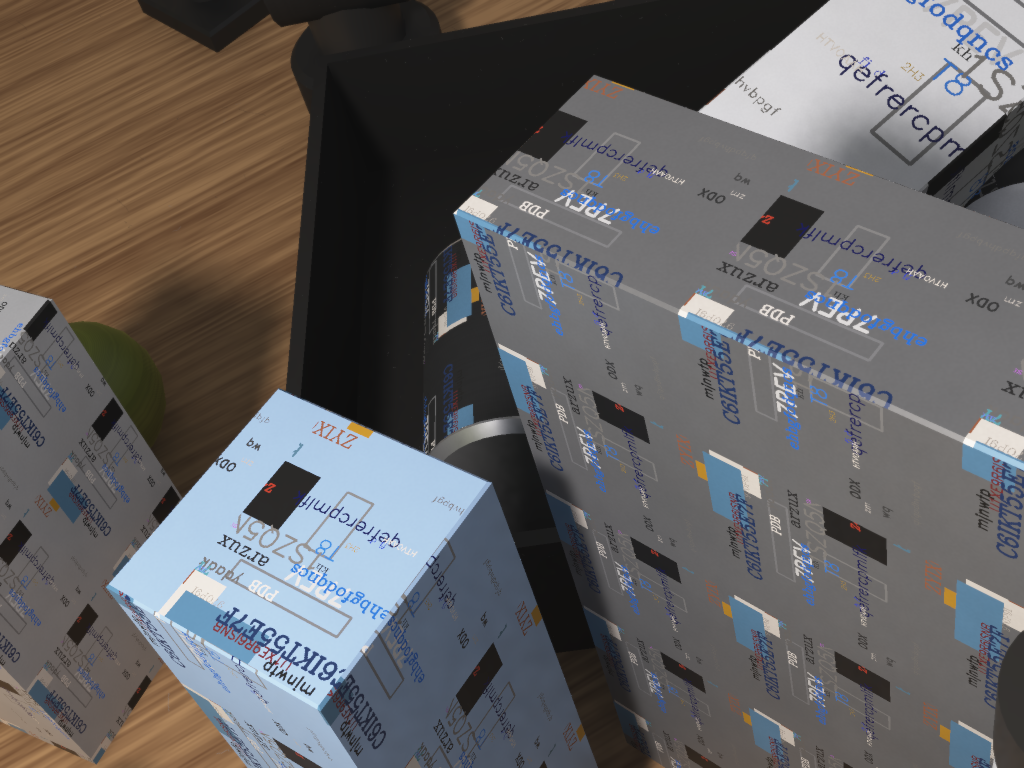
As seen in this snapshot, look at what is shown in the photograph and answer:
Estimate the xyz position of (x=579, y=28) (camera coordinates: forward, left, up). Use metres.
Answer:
(0.706, -0.032, 0.169)

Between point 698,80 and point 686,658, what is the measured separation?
373 mm

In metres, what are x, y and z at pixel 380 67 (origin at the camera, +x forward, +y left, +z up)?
(0.720, 0.064, 0.153)

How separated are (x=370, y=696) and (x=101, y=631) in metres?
0.250

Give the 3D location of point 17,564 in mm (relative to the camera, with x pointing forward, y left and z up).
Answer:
(518, 172, -63)

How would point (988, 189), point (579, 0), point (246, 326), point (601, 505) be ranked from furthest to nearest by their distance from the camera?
1. point (579, 0)
2. point (246, 326)
3. point (988, 189)
4. point (601, 505)

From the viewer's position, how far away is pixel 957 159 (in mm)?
522

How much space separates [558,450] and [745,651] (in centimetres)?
7.7

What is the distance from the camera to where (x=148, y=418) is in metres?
0.650

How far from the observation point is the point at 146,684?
1.968ft

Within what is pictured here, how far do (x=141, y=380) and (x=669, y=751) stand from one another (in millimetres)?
284

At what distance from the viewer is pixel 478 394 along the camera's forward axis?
0.563 meters

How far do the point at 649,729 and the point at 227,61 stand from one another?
0.512 metres

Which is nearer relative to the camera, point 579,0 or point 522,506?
point 522,506

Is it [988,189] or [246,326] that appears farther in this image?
[246,326]

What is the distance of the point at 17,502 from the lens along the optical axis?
510mm

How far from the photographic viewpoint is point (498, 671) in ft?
1.320

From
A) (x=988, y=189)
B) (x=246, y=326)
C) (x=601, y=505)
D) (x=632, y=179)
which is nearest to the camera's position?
(x=632, y=179)

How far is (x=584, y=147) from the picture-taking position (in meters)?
0.341

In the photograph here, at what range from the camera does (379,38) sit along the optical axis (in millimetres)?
768

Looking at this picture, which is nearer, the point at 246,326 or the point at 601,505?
the point at 601,505

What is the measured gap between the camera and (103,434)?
542 mm

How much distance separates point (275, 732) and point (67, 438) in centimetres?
18.7
